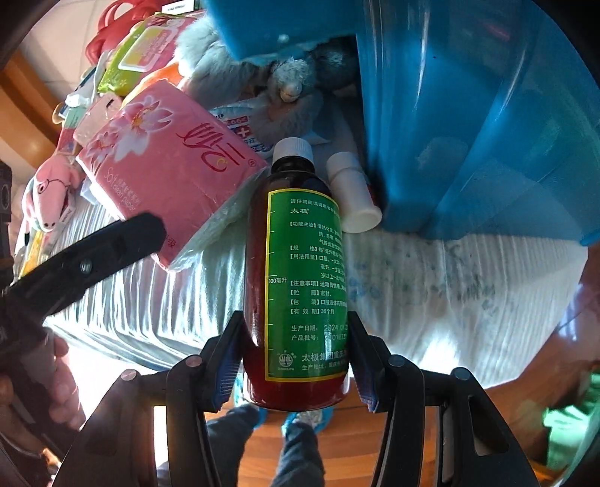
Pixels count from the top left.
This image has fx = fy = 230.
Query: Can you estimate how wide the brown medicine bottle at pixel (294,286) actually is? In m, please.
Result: 0.046 m.
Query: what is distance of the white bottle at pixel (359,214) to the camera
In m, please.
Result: 0.153 m.
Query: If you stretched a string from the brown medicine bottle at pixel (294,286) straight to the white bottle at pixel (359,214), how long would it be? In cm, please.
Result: 8.5 cm.
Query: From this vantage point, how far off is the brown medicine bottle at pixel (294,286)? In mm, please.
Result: 93 mm.
